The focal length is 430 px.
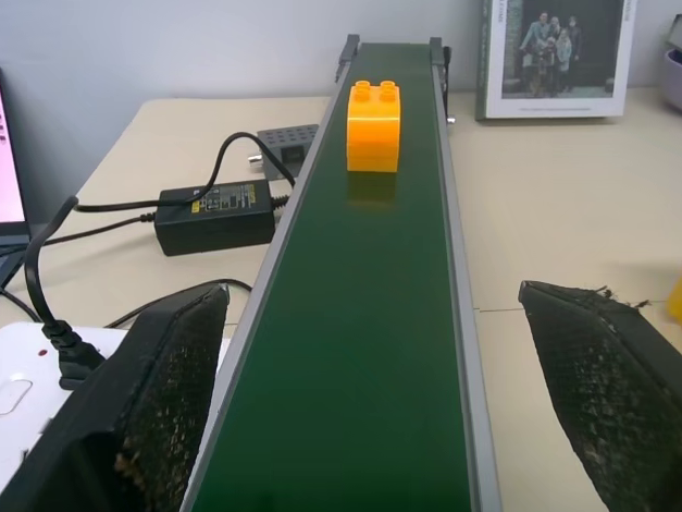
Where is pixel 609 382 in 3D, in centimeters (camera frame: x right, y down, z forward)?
(4.4, 2.1, 6.9)

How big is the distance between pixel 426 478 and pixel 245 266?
0.243 meters

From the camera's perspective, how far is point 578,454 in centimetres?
7.9

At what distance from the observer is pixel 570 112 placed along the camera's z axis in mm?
521

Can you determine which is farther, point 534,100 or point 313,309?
point 534,100

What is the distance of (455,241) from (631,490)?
17.2cm

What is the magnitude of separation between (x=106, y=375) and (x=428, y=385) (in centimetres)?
12.4

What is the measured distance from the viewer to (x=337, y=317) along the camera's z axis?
19.0 cm

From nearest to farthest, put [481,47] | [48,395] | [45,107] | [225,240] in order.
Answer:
[48,395] → [225,240] → [481,47] → [45,107]

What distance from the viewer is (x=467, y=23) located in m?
0.578

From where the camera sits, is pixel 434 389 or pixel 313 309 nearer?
pixel 434 389

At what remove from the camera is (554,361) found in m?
0.087

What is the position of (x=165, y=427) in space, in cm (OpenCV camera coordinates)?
(-2.7, 2.7, 6.6)

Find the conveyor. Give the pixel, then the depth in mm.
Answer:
(361, 321), 187 mm

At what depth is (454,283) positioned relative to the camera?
0.205 m

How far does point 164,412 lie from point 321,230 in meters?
0.179

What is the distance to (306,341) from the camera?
0.588ft

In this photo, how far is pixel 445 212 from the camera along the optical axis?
0.827 ft
